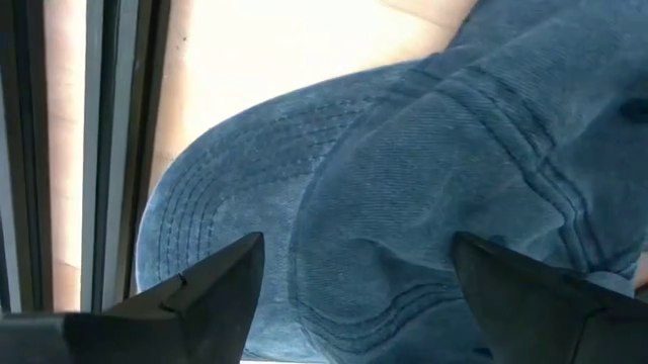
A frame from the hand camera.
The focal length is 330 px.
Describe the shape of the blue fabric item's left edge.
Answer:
rounded, curved
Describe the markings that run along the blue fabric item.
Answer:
It has lines of stitching running along its edge and seams.
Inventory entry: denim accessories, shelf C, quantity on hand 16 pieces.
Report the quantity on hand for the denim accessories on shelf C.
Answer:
The quantity on hand is 16 pieces.
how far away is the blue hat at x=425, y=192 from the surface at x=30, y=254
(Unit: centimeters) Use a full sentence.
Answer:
Measured in 3D, the distance from the surface at x=30, y=254 to the blue hat at x=425, y=192 is 22.4 cm.
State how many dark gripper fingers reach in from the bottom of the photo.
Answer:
two
